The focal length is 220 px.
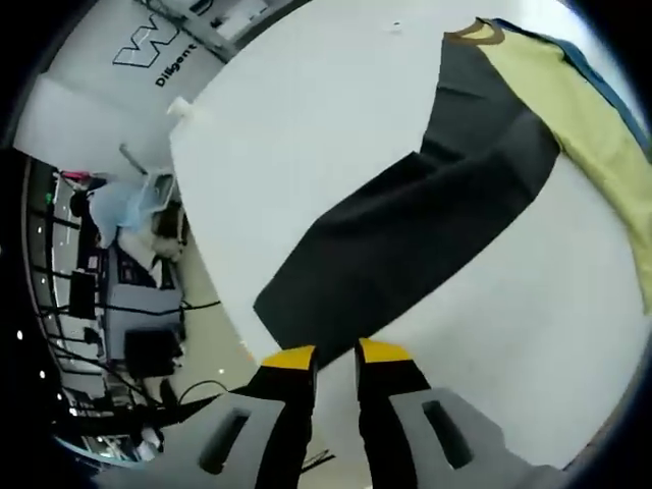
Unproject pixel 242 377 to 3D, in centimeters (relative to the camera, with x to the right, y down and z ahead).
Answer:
(-55.7, 85.6, 111.2)

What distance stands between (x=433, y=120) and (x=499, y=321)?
6.68 inches

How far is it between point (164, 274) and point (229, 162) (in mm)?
1707

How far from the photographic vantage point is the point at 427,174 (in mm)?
148

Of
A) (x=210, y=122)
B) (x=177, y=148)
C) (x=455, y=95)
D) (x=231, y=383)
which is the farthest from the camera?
(x=231, y=383)

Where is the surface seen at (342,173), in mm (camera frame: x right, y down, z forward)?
(11, -62, 184)

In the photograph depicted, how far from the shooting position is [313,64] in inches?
9.90

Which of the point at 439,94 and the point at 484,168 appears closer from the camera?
the point at 484,168

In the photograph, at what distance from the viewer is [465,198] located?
0.13m

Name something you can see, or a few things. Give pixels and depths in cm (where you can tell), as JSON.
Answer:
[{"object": "logo", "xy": [175, 65]}, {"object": "black sleeve", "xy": [409, 234], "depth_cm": 14.6}, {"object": "white table", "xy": [305, 132], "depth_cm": 21.7}, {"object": "brown collar", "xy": [469, 33]}]

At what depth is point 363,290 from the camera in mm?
154

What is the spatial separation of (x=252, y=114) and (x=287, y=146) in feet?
0.44

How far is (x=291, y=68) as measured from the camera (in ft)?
0.90

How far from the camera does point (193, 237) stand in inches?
63.57

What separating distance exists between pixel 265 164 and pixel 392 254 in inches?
7.00

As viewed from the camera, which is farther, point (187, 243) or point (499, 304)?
point (187, 243)

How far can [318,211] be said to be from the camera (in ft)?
0.61

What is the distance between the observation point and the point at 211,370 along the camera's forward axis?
1.26 metres
